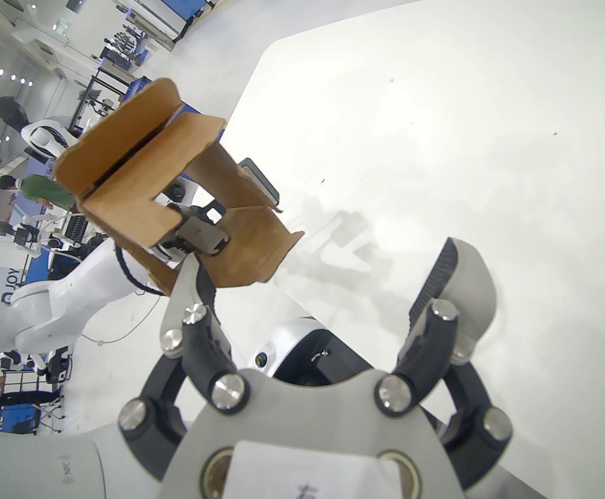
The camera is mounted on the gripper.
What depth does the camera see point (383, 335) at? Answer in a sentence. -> It's roughly 28.6 centimeters from the lens.
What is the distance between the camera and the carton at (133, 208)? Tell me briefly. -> Looks like 10.4 centimeters.
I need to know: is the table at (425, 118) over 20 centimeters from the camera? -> Yes.
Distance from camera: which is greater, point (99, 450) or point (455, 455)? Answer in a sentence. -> Point (99, 450) sits farther back.
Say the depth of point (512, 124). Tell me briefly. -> 26.6 centimeters from the camera.
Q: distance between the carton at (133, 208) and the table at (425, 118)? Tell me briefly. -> 37.9 centimeters or so.
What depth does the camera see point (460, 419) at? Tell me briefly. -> 6.7 centimeters.
